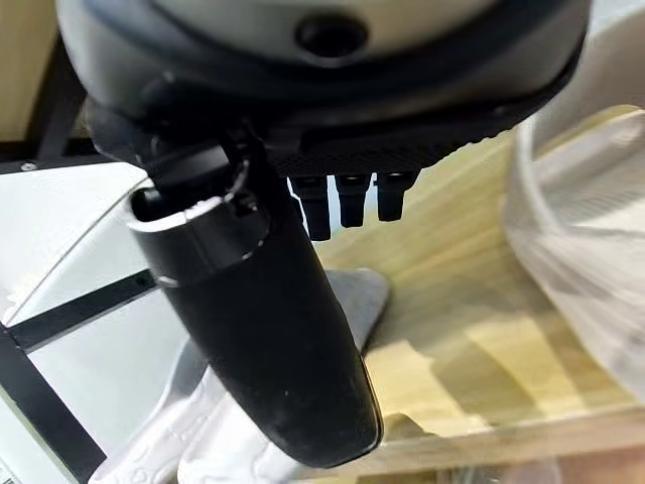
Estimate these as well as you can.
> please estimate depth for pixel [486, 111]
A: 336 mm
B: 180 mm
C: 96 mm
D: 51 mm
D
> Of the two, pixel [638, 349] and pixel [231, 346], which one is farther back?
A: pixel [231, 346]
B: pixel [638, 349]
B
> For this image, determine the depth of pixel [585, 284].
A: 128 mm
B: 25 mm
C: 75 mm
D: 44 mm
A
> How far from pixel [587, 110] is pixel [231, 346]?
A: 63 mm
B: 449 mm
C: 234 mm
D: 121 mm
C
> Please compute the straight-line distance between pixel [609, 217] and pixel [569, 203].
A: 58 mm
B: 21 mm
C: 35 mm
B
